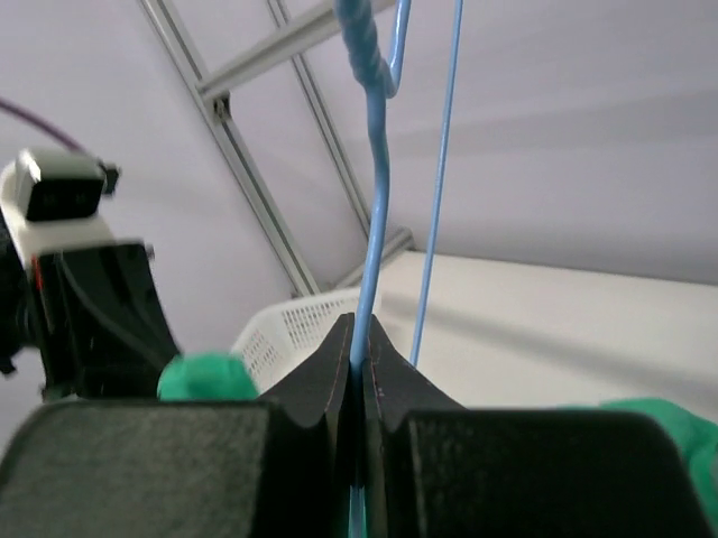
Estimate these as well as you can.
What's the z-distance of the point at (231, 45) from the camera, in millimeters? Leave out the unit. 846
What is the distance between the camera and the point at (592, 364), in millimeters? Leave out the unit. 571
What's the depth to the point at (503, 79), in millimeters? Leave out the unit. 681
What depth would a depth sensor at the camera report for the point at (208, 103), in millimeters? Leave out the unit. 718
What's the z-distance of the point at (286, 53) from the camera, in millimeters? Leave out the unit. 503
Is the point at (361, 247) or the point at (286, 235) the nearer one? point at (286, 235)
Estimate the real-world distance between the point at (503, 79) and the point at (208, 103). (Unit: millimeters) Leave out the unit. 477
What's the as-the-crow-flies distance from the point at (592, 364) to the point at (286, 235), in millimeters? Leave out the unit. 563
